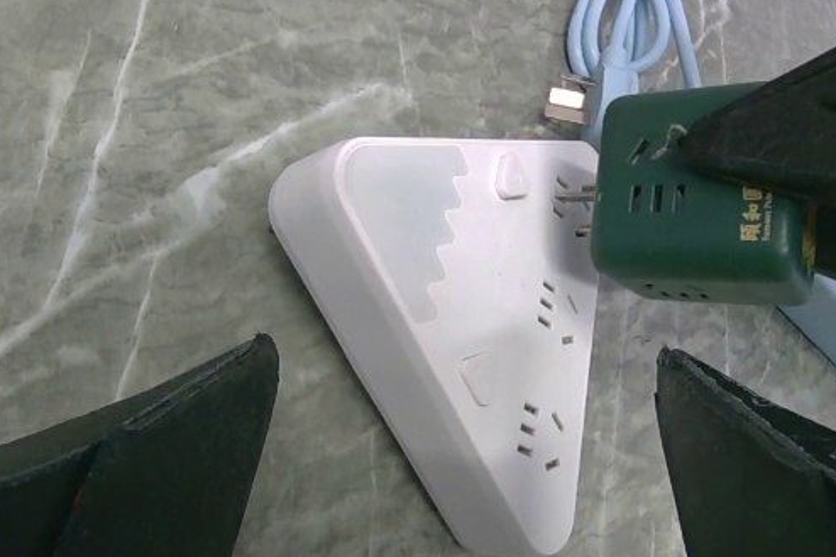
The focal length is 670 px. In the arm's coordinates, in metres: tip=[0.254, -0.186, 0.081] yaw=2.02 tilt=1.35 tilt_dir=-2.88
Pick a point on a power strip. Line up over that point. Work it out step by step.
Power strip: at (437, 251)
Spot straight below the gripper: (353, 397)
Offset right in the picture ≈ 0.006 m
Offset up in the picture ≈ 0.036 m
Picture right, in the arm's axes = (cos(yaw), sin(yaw)) = (cos(2.02), sin(2.02)) = (-0.434, 0.901)
Picture up, in the arm's axes = (-sin(yaw), cos(yaw)) = (-0.901, -0.434)
Move = offset right * picture right + offset up * picture up = 0.006 * (-0.434, 0.901) + 0.036 * (-0.901, -0.434) = (-0.035, -0.010) m
New position = tip + move = (0.254, -0.186) + (-0.035, -0.010) = (0.219, -0.196) m
Length of the move = sqrt((-0.035)^2 + (-0.010)^2) = 0.036 m
Lined up already (within 0.02 m)? 0.036 >= 0.02, so no
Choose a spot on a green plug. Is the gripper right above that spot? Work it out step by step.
Green plug: at (682, 234)
Spot straight below the gripper: (353, 397)
Offset right in the picture ≈ 0.056 m
Offset up in the picture ≈ 0.040 m
Picture right, in the arm's axes = (cos(yaw), sin(yaw)) = (cos(2.02), sin(2.02)) = (-0.434, 0.901)
Picture up, in the arm's axes = (-sin(yaw), cos(yaw)) = (-0.901, -0.434)
Move = offset right * picture right + offset up * picture up = 0.056 * (-0.434, 0.901) + 0.040 * (-0.901, -0.434) = (-0.060, 0.033) m
New position = tip + move = (0.254, -0.186) + (-0.060, 0.033) = (0.194, -0.153) m
Length of the move = sqrt((-0.060)^2 + 0.033^2) = 0.068 m
Lined up (within 0.02 m)? 0.068 >= 0.02, so no
